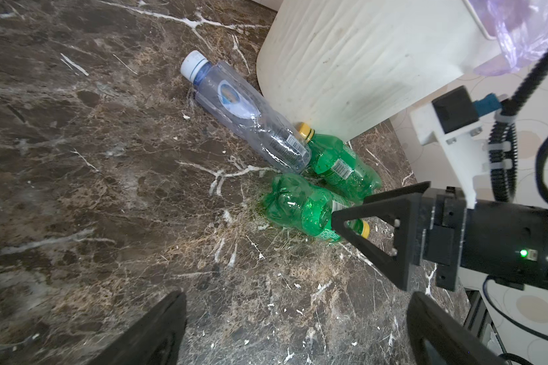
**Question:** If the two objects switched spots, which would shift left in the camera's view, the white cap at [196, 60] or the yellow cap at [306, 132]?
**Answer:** the yellow cap

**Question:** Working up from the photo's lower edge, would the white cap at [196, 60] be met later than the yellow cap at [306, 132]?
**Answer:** yes

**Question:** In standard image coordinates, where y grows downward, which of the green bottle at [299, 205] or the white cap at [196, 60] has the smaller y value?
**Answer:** the white cap

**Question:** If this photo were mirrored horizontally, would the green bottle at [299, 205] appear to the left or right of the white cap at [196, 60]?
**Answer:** left

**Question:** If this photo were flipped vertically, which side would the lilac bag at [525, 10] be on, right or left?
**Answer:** right

